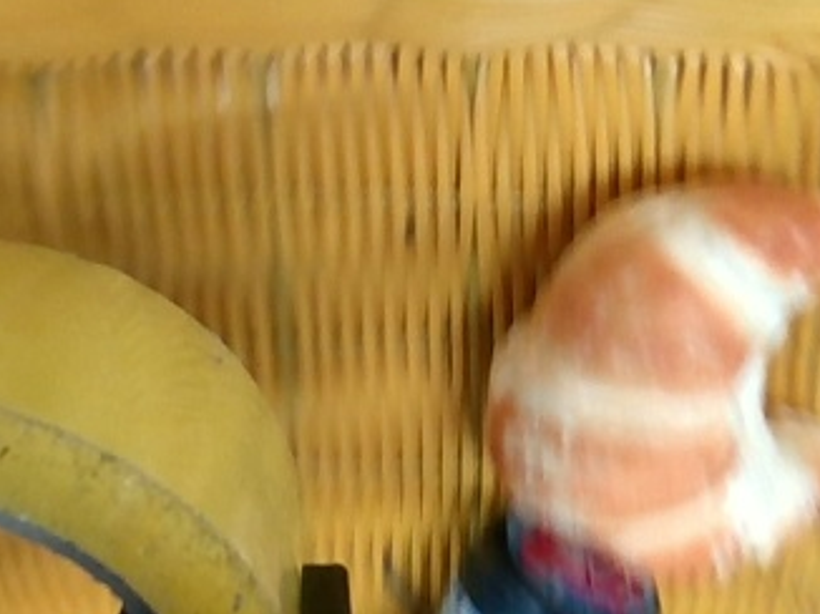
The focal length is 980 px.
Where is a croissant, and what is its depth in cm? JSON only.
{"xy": [635, 441], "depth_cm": 19.3}
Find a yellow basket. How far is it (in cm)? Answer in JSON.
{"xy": [333, 114], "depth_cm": 20.4}
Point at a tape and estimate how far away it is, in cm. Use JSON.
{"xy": [13, 386], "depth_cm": 12.1}
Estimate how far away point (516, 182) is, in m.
0.214
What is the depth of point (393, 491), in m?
0.252
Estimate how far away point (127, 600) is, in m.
0.125
